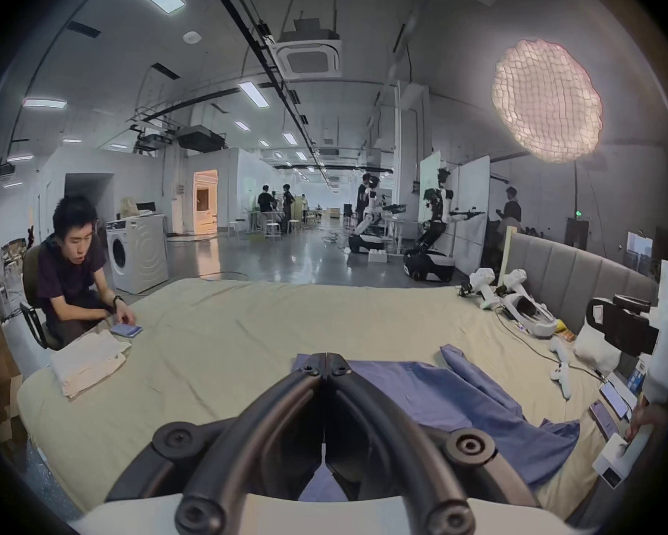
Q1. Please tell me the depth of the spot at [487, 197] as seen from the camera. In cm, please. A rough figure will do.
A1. 220cm

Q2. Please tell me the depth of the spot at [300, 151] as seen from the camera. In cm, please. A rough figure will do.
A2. 687cm

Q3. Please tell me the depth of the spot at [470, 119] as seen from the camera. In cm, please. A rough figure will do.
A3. 503cm

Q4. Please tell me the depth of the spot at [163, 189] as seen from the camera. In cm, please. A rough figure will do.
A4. 516cm

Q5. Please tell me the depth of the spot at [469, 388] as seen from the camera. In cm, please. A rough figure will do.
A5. 37cm

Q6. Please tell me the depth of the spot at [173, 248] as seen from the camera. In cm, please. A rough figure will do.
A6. 426cm

